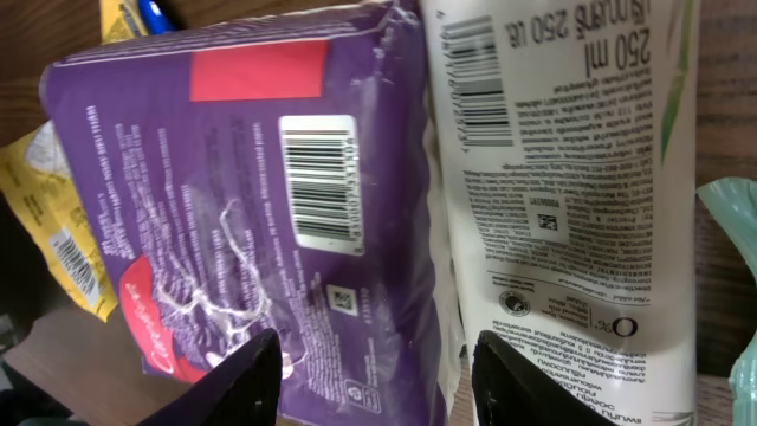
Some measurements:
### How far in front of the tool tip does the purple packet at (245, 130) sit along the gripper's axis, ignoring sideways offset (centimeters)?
1.9 centimeters

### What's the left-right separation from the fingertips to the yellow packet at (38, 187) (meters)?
left 0.187 meters

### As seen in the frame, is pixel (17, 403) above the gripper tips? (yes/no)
no

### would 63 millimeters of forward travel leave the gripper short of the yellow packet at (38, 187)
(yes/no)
yes

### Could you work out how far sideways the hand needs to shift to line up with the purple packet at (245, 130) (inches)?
left 1.2 inches

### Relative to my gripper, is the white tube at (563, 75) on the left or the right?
right

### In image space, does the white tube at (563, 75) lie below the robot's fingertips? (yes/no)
no

